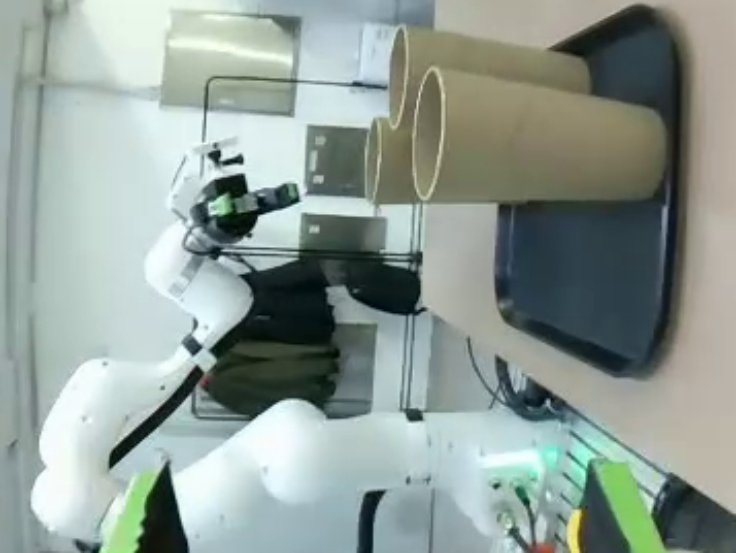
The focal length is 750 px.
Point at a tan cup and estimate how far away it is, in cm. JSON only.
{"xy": [491, 141], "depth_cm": 43.5}
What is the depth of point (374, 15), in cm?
437.0
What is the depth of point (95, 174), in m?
4.272
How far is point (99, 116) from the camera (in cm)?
424.6
